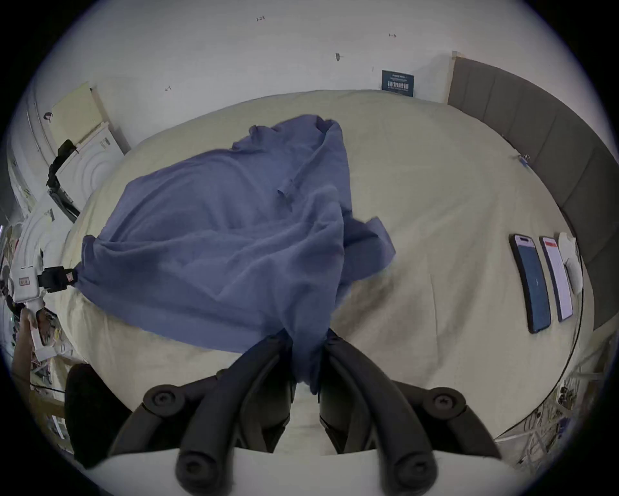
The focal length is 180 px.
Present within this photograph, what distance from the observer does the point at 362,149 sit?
10.86 inches

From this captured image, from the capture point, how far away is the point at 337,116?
38.1cm

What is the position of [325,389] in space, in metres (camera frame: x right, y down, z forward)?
(0.008, 0.072, 0.075)

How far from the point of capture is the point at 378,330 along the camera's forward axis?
5.40 inches

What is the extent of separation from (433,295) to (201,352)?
0.760ft

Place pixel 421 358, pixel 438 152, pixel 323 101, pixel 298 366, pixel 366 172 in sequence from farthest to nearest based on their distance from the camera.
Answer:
1. pixel 323 101
2. pixel 438 152
3. pixel 366 172
4. pixel 421 358
5. pixel 298 366

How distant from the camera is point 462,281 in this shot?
146 mm

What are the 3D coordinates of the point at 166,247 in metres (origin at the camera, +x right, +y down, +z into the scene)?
(-0.178, -0.001, 0.184)

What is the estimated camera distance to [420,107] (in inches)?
17.43

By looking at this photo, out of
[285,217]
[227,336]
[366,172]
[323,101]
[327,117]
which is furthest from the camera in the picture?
[323,101]

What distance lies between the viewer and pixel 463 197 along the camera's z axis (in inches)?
7.91

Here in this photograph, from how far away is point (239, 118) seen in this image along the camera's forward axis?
1.569 ft

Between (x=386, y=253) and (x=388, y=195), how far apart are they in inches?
3.68

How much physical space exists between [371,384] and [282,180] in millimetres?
228

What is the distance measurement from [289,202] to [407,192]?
0.509ft

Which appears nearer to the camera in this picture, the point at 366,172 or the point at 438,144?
the point at 366,172

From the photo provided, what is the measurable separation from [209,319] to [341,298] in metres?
0.13

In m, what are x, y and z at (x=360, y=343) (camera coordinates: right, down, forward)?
(0.042, 0.078, 0.134)

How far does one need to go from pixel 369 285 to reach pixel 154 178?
478mm

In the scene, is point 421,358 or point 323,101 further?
point 323,101

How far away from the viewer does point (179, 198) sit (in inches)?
9.42

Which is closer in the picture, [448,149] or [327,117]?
[448,149]

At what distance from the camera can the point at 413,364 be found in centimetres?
11.7
